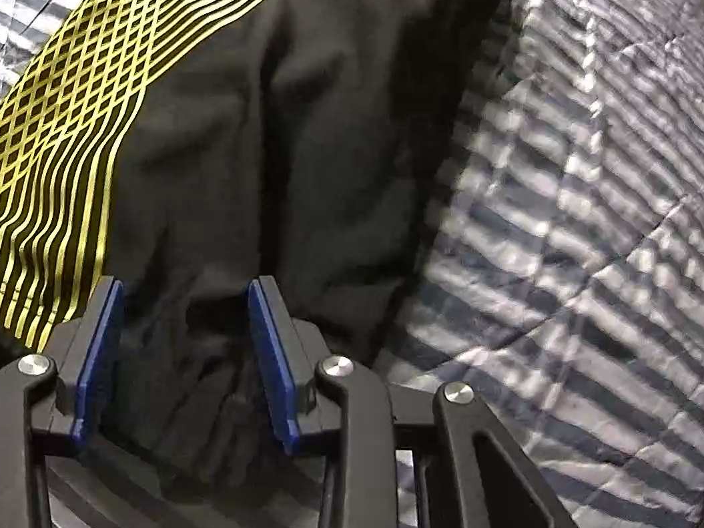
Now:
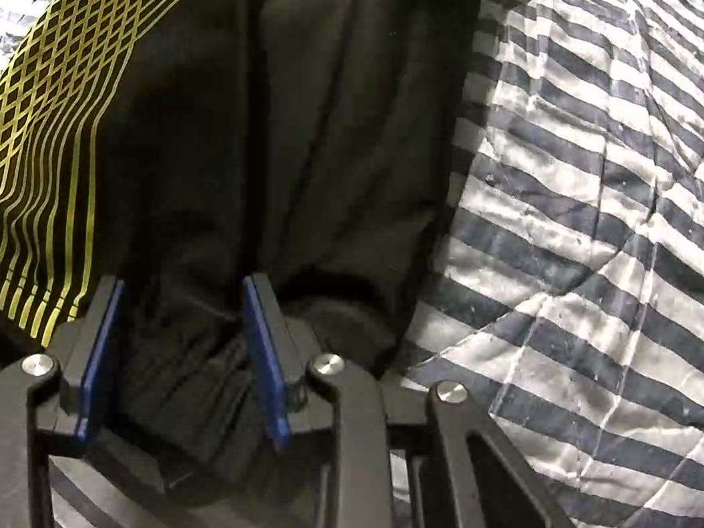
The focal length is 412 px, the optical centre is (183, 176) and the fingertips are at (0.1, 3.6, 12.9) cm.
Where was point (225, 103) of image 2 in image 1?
[237, 156]
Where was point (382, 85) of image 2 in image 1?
[373, 163]
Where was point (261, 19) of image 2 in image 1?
[272, 88]
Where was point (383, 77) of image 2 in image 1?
[375, 156]
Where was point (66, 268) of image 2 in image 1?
[73, 292]
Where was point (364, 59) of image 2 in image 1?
[362, 137]
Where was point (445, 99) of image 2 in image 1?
[421, 181]
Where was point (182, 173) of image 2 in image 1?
[190, 213]
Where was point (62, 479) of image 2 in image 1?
[57, 481]
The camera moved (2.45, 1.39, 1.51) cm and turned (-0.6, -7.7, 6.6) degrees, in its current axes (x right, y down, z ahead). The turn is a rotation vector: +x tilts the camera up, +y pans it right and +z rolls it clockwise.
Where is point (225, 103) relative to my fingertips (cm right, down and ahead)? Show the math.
Same point in image 1: (237, 156)
Lens distortion: small
With the camera's turn undone = (237, 156) rotated by (0.6, 7.7, -6.6) degrees = (292, 142)
Disparity in x = 292 - 225 = 67 px
Pixels from centre = 292 - 183 = 109 px
Depth = (focal length * move right - pixels from centre * move ahead) / disparity = (412 * 2.45 - 109 * 1.51) / 67 = (1009.4 - 164.59) / 67 = 844.81 / 67 = 12.6 cm
Right of the camera = (x - centre x) * depth / focal length = (225 - 183) * 12.6 / 412 = 1.3 cm
Down from the camera = (y - centre y) * depth / focal length = (103 - 176) * 12.6 / 412 = -2.2 cm
Offset = (right, down, depth) - fingertips = (1.3, -2.2, 12.6) - (0.1, 3.6, 12.9) = (1.2, -5.8, -0.3) cm
Between the fingers? no
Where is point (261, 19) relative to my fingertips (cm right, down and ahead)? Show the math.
Same point in image 1: (272, 88)
Lens distortion: small
With the camera's turn undone = (272, 88) rotated by (0.6, 7.7, -6.6) degrees = (321, 67)
Disparity in x = 321 - 261 = 60 px
Pixels from centre = 321 - 183 = 138 px
Depth = (focal length * move right - pixels from centre * move ahead) / disparity = (412 * 2.45 - 138 * 1.51) / 60 = (1009.4 - 208.38) / 60 = 801.02 / 60 = 13.4 cm
Right of the camera: about 2.7 cm
Down from the camera: about -5.5 cm
Offset = (right, down, depth) - fingertips = (2.7, -5.5, 13.4) - (0.1, 3.6, 12.9) = (2.6, -9.1, 0.5) cm
Between the fingers? no
